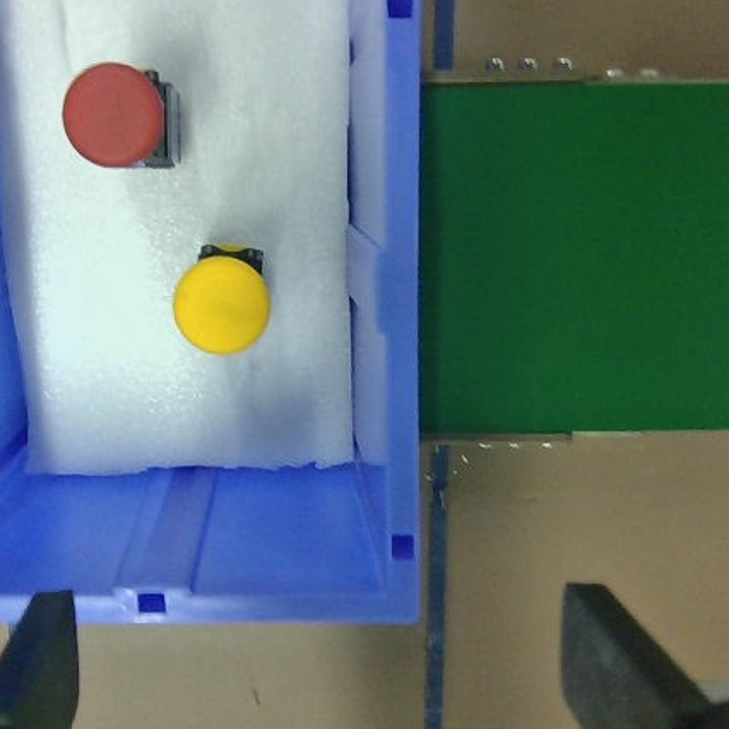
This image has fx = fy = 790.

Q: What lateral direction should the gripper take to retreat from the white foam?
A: right
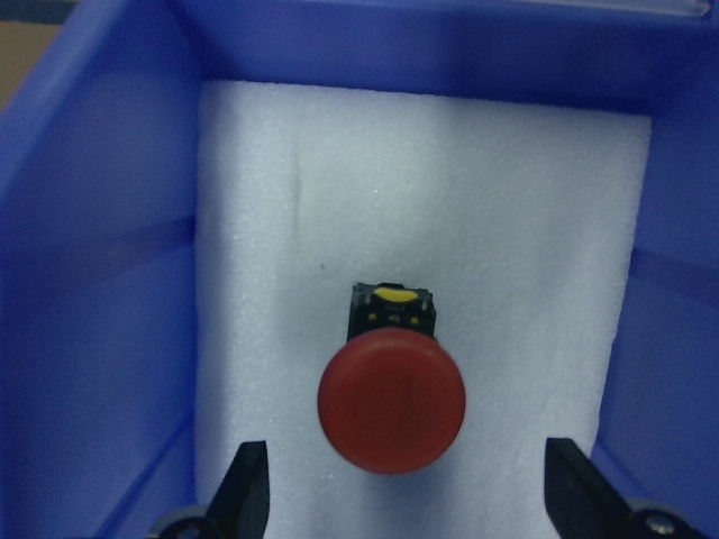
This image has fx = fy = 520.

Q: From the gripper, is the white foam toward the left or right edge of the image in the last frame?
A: right
